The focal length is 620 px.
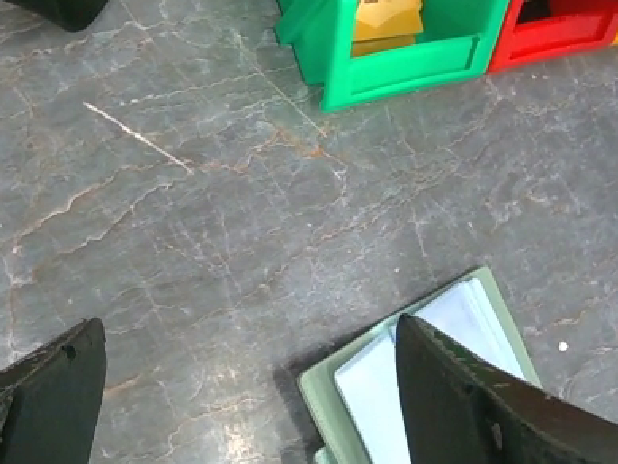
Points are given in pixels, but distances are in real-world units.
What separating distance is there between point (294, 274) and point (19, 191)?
0.508 ft

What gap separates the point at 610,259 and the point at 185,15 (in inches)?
13.41

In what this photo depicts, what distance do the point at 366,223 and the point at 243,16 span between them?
0.146 meters

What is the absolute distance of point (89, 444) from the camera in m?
0.130

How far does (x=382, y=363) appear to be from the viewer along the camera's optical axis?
0.349 meters

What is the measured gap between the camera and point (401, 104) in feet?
1.361

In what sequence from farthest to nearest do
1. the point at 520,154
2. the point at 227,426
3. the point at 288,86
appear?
1. the point at 520,154
2. the point at 288,86
3. the point at 227,426

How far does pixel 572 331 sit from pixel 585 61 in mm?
208

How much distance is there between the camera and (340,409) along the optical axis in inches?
13.12

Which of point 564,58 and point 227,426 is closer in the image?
point 227,426

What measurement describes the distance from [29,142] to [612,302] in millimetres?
400

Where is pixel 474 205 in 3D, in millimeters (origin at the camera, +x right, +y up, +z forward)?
(109, 17, 423)

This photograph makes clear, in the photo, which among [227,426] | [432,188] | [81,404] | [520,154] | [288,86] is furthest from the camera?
[520,154]

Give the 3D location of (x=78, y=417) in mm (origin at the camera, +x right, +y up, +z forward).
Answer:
(-47, -38, 122)

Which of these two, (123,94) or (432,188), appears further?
(432,188)

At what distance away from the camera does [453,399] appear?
4.22 inches

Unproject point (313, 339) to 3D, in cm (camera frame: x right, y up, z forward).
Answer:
(0.2, -6.2, 35.7)

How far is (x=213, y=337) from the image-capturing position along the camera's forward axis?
0.332m

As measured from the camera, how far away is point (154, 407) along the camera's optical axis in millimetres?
313

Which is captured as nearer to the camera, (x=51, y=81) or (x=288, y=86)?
(x=51, y=81)

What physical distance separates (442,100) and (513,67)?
7.3cm

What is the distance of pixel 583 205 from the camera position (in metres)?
0.464

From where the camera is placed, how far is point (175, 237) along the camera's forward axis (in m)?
0.335
